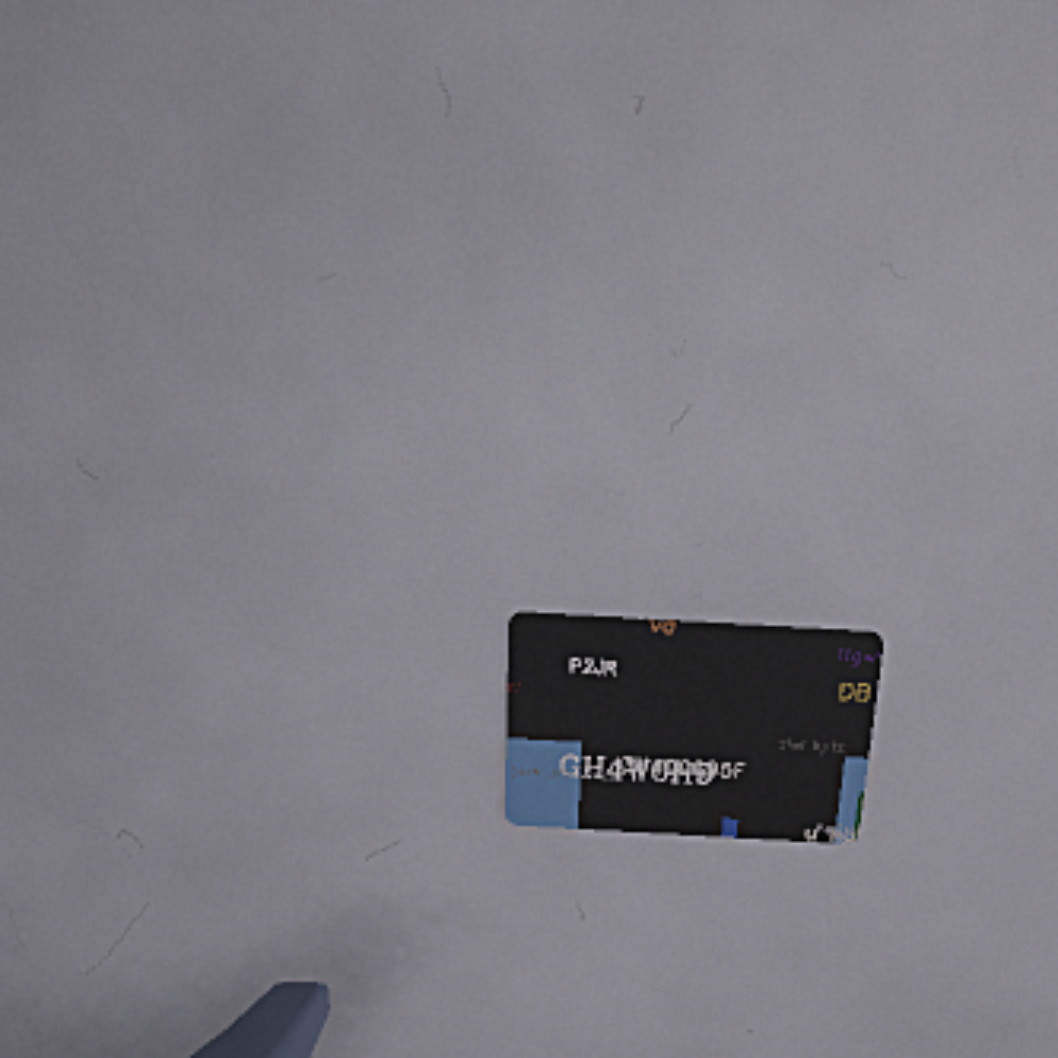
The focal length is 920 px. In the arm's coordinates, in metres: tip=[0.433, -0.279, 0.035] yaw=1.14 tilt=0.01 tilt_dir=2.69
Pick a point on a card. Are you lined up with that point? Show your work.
Card: at (687, 725)
Going straight down, the gripper lands at: (688, 669)
Gap right in the picture ≈ 0.000 m
Gap up in the picture ≈ -0.014 m
Picture right, in the arm's axes = (cos(yaw), sin(yaw)) = (cos(1.14), sin(1.14)) = (0.418, 0.909)
Picture up, in the arm's axes = (-sin(yaw), cos(yaw)) = (-0.909, 0.418)
Move = gap right × picture right + gap up × picture up = 0.000 × (0.418, 0.909) + (-0.014) × (-0.909, 0.418) = (0.013, -0.006) m
New position = tip + move = (0.433, -0.279) + (0.013, -0.006) = (0.446, -0.285) m
Distance to move = √(0.013² + (-0.006)²) = 0.014 m
Lined up (within 0.02 m)? 0.014 < 0.02, so yes
